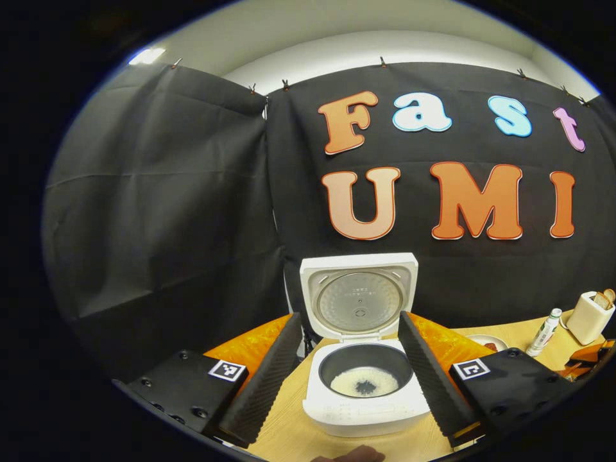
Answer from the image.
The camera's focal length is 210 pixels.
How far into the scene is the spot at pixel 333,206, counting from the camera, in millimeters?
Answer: ~871 millimeters.
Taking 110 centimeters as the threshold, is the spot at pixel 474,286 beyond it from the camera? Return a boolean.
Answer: False
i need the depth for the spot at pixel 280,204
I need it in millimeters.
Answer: ~1053 millimeters.
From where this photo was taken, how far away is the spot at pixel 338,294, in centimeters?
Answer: ~41.6 centimeters.
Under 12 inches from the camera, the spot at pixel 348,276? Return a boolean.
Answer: False
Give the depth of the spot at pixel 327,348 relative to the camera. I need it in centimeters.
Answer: ~43.4 centimeters.
